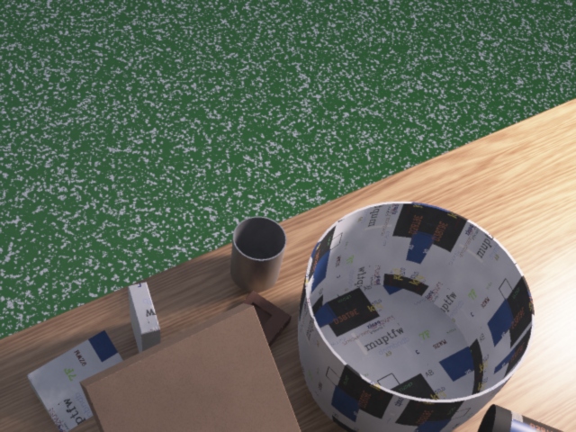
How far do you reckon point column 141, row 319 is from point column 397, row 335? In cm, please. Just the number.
26.5
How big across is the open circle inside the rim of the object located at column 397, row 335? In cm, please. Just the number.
20.0
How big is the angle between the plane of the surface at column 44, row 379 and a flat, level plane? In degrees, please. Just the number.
23
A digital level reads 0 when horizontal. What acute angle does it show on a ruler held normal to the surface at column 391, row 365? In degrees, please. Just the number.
90
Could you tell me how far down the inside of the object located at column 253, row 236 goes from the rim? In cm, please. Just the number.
5.8
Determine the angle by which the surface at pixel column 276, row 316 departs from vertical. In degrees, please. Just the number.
89
